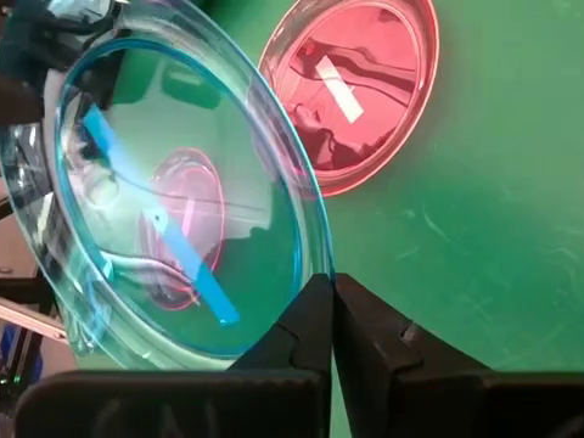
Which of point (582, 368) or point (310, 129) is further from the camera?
point (310, 129)

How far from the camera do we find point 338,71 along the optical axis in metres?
0.280

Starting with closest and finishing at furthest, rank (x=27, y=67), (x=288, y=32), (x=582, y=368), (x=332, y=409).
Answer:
1. (x=27, y=67)
2. (x=582, y=368)
3. (x=332, y=409)
4. (x=288, y=32)

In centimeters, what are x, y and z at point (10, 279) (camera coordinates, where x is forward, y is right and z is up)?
(61.8, -44.9, -9.6)

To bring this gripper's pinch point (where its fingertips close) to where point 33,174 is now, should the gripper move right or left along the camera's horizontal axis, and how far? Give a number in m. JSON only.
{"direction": "left", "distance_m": 0.117}

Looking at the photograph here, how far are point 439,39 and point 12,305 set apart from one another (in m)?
0.667

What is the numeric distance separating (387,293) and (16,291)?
24.72 inches

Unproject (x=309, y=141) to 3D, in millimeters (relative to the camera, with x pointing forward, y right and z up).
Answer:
(291, 13, 57)

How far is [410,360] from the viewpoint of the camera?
0.198 ft

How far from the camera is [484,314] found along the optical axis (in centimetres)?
19.7

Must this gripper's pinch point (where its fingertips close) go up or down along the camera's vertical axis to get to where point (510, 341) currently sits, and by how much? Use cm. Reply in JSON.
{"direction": "down", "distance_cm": 4.0}

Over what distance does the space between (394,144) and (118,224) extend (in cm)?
16.3

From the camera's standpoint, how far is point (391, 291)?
234 mm

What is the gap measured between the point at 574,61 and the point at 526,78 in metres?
0.020

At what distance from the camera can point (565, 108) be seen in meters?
0.183

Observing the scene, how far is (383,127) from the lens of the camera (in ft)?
0.815

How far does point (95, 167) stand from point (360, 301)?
126 millimetres

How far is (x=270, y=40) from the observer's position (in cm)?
32.2

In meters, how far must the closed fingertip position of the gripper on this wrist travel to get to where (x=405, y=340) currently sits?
0.043

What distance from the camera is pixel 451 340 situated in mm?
207

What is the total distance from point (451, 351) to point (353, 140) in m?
0.213

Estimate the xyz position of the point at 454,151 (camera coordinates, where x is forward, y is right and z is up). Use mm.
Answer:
(217, 90, 37)

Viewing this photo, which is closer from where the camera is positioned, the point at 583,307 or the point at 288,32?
the point at 583,307

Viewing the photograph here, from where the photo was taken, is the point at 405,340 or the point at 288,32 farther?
the point at 288,32

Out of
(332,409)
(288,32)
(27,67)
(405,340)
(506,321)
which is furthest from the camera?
(288,32)

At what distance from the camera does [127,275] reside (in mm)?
162

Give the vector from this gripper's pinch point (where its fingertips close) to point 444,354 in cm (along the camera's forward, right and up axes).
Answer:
(-4.7, 1.4, -0.2)
